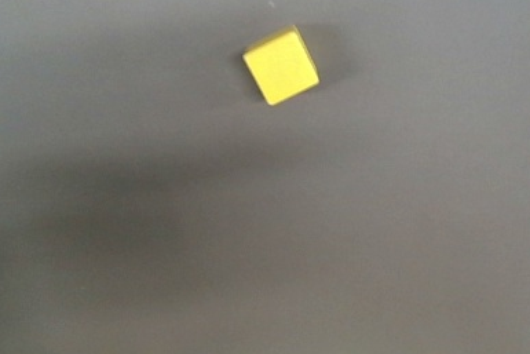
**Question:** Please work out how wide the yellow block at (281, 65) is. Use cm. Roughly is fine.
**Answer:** 5 cm

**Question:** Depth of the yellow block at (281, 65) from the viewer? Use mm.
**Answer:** 469 mm

